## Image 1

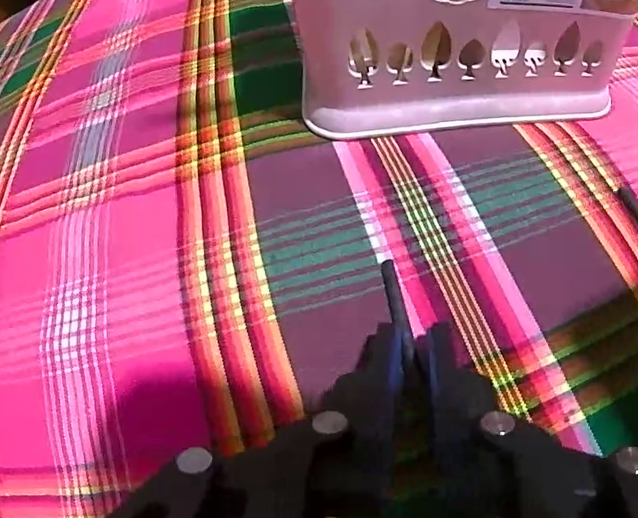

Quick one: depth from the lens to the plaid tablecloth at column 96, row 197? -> Roughly 7.0 inches from the viewpoint.
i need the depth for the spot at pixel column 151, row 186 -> Approximately 6.9 inches.
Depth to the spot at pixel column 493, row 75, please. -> 6.0 inches.
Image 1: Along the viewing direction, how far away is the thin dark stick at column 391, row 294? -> Approximately 5.3 inches.
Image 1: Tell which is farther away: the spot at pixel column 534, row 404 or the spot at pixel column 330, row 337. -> Farther: the spot at pixel column 330, row 337
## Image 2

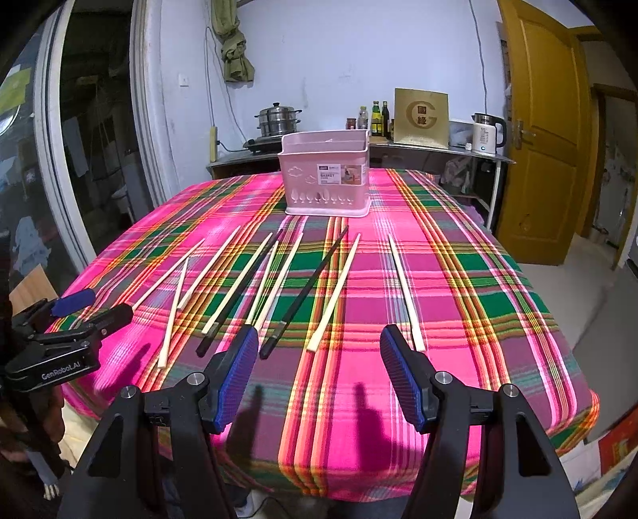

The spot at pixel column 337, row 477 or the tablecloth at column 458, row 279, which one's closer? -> That would be the spot at pixel column 337, row 477.
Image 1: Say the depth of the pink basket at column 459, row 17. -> Close to 5.2 inches.
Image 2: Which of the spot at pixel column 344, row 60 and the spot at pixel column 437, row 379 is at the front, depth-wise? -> Going with the spot at pixel column 437, row 379.
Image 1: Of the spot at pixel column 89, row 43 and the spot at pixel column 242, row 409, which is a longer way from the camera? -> the spot at pixel column 89, row 43
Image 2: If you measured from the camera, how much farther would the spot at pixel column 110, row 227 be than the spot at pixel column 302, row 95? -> Approximately 35.9 inches.
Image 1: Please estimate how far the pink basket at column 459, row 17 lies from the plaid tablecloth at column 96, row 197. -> Roughly 6.5 inches.
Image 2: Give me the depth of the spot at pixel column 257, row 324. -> Depth: 8.6 inches.
